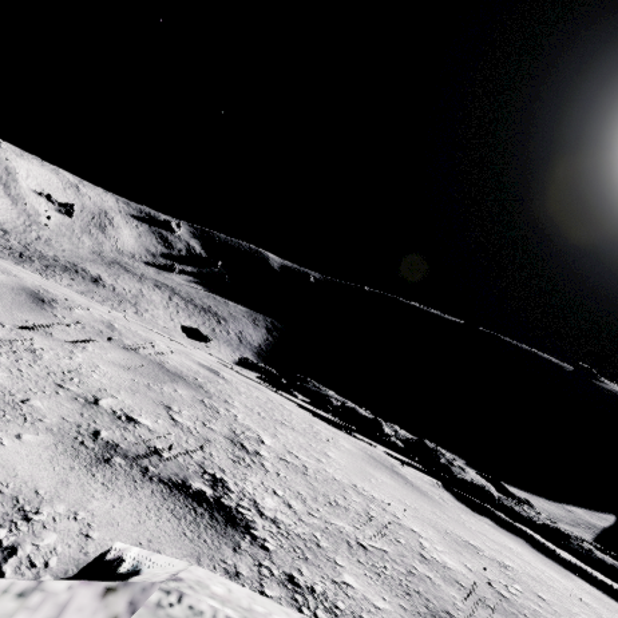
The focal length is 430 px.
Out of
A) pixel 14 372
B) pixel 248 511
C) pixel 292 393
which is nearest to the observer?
pixel 248 511

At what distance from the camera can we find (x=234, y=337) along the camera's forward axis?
259ft

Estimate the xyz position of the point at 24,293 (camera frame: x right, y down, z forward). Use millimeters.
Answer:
(-2853, -154, 4553)

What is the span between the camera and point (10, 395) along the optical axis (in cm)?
228

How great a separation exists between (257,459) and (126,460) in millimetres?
1024

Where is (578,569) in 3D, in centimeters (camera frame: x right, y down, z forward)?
(296, 285, 454)

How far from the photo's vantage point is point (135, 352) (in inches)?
170

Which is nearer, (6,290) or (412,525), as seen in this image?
(412,525)

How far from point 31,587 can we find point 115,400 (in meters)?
1.92

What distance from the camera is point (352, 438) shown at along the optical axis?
585 centimetres

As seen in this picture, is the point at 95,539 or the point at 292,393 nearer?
the point at 95,539

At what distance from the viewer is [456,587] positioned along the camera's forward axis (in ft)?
7.95

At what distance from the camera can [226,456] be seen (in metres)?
2.78

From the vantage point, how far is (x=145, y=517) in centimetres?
179

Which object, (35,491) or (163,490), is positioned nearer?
(35,491)

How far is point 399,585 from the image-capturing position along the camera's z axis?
85.0 inches

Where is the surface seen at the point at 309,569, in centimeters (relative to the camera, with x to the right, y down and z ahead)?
(1, 116, 194)

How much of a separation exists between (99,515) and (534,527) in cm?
502

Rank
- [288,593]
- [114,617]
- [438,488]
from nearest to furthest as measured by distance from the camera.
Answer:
[114,617], [288,593], [438,488]

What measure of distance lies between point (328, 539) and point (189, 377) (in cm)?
244

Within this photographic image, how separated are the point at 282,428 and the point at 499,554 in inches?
82.0

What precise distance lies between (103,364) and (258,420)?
4.50 ft

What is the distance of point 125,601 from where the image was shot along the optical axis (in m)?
1.09
